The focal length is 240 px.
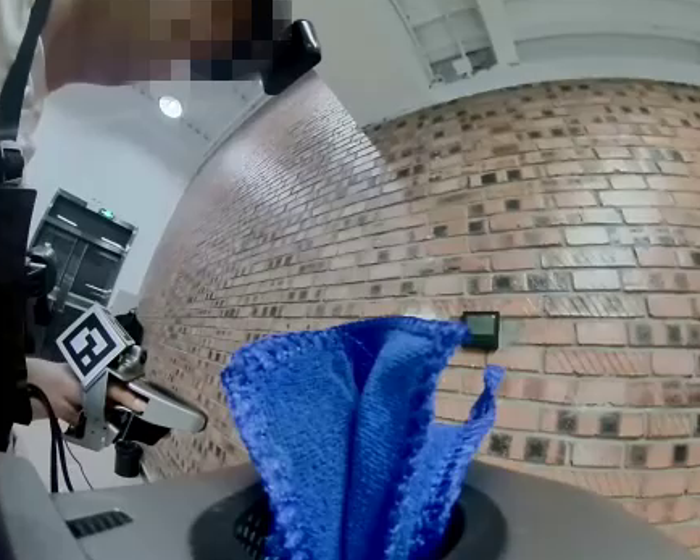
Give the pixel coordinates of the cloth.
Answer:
(357, 449)

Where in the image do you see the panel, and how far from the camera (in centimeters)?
(479, 330), 50.6 centimeters

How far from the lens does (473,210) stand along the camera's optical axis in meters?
0.664

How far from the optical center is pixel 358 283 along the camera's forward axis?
2.602 feet

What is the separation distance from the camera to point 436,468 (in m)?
0.056

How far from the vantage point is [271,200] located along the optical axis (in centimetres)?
145.8

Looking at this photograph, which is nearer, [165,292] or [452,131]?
[452,131]

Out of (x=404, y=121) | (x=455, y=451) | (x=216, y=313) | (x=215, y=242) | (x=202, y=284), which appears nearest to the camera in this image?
(x=455, y=451)

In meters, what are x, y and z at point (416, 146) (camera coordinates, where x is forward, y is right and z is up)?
(0.920, 0.256, 0.541)

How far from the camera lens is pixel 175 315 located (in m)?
1.828

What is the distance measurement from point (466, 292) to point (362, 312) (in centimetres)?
31.2

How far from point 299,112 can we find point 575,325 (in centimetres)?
243.5

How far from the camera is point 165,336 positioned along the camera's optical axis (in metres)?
1.845

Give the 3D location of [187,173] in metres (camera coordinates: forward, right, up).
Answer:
(3.902, -2.863, 1.980)

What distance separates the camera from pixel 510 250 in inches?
21.85

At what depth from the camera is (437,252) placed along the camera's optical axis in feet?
2.215

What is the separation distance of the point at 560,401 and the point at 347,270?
0.710 meters

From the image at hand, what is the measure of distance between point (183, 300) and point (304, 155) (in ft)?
4.794

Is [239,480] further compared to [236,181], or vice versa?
[236,181]
